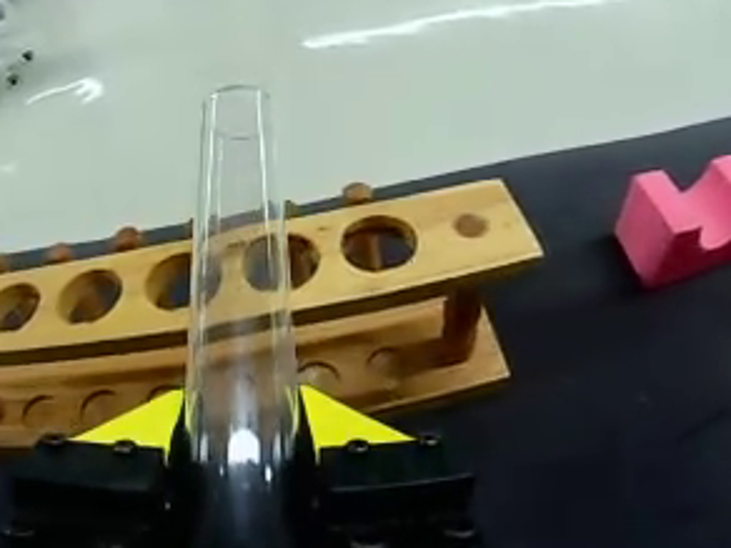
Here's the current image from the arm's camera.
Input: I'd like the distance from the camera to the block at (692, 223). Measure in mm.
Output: 211 millimeters
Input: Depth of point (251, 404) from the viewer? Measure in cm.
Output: 10.0 centimeters
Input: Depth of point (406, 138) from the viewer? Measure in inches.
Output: 65.9 inches
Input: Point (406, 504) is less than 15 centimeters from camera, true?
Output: Yes
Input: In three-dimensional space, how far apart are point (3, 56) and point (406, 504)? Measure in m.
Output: 3.368 meters
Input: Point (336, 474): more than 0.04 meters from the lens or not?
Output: Yes
